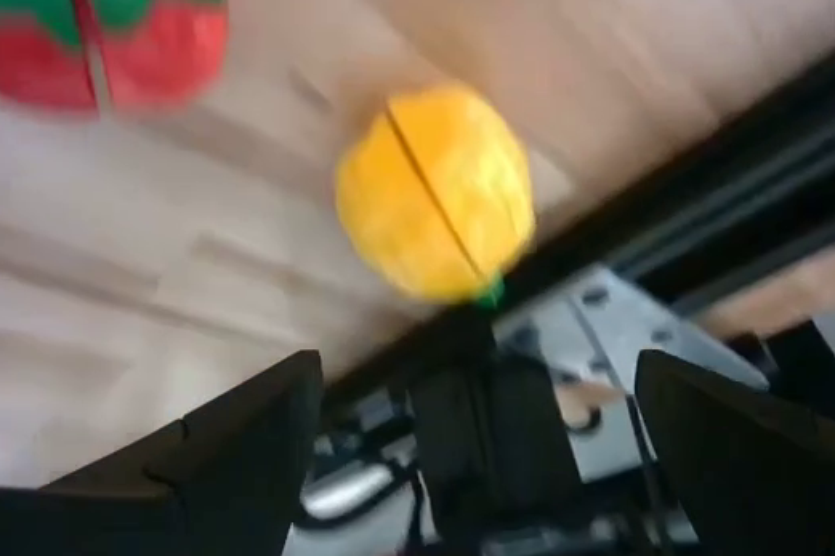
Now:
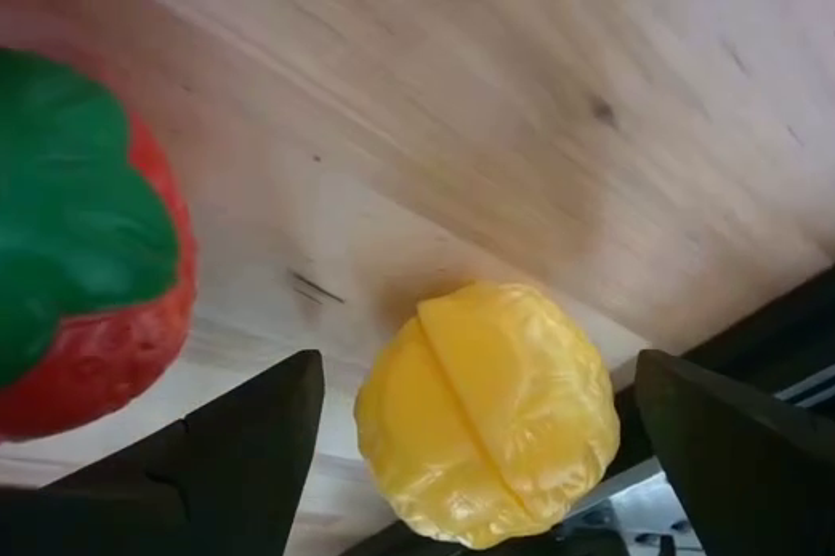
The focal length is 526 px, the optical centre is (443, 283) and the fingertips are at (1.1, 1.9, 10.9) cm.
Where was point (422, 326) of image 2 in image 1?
[390, 114]
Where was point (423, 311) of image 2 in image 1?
[391, 104]
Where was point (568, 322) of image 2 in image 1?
[499, 121]
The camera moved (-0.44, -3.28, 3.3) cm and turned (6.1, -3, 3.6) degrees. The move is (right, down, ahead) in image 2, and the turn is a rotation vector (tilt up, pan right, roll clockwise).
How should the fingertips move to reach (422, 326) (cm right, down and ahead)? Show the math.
In image 1: (390, 114)
Lens distortion: small
Without the rotation = (390, 114) rotated by (-6.1, 3, -3.6) degrees = (410, 177)
Parallax in y = 177 - 326 = -149 px
Pixels from centre = 177 - 283 = -106 px
Depth = (focal length * move down - pixels from centre * move ahead) / parallax = (526 * (-3.28) - (-106) * 3.3) / (-149) = (-1725.28 - (-349.8)) / (-149) = -1375.48 / (-149) = 9.2 cm
Right of the camera = (x - centre x) * depth / focal length = (422 - 443) * 9.2 / 526 = -0.4 cm
Down from the camera = (y - centre y) * depth / focal length = (326 - 283) * 9.2 / 526 = 0.8 cm
From the fingertips = (right, down, depth) - fingertips = (-0.4, 0.8, 9.2) - (1.1, 1.9, 10.9) = (-1.5, -1.1, -1.7) cm
Would closing now pinch that exact spot? maybe
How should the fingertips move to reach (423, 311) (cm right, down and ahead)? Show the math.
In image 1: (391, 104)
Lens distortion: small
Without the rotation = (391, 104) rotated by (-6.1, 3, -3.6) degrees = (411, 168)
Parallax in y = 168 - 311 = -143 px
Pixels from centre = 168 - 283 = -115 px
Depth = (focal length * move down - pixels from centre * move ahead) / parallax = (526 * (-3.28) - (-115) * 3.3) / (-143) = (-1725.28 - (-379.5)) / (-143) = -1345.78 / (-143) = 9.4 cm
Right of the camera = (x - centre x) * depth / focal length = (423 - 443) * 9.4 / 526 = -0.4 cm
Down from the camera = (y - centre y) * depth / focal length = (311 - 283) * 9.4 / 526 = 0.5 cm
From the fingertips = (right, down, depth) - fingertips = (-0.4, 0.5, 9.4) - (1.1, 1.9, 10.9) = (-1.5, -1.4, -1.5) cm
Would closing now pinch that exact spot? maybe
